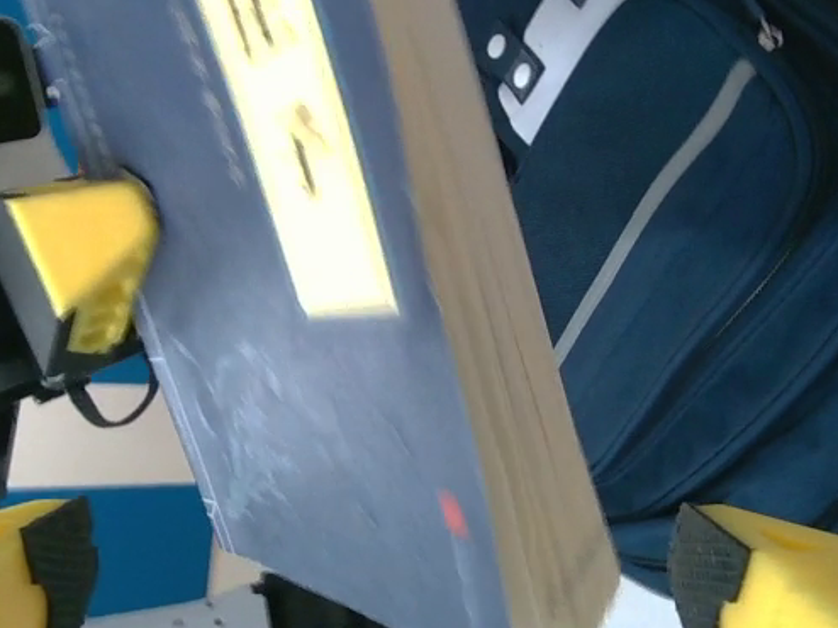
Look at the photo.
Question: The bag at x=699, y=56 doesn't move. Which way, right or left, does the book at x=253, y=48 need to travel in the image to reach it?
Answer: right

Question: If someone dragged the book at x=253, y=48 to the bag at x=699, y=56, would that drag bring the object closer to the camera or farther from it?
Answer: farther

